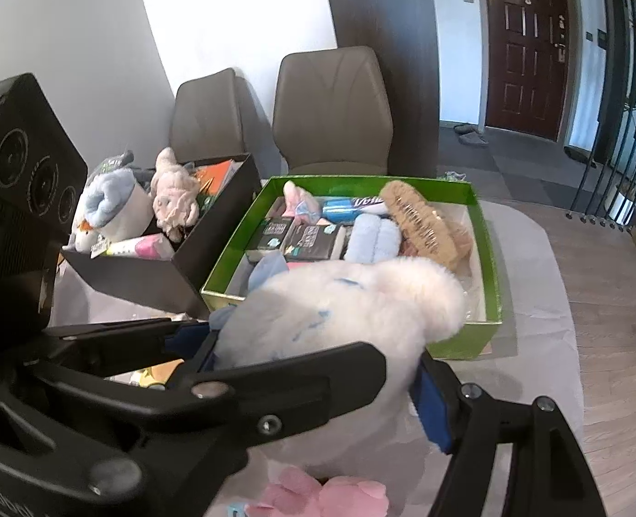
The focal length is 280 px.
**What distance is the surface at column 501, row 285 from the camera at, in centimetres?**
~28.2cm.

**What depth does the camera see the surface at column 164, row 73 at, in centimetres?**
~103.6cm.

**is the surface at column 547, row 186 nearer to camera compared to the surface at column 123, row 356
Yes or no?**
No.

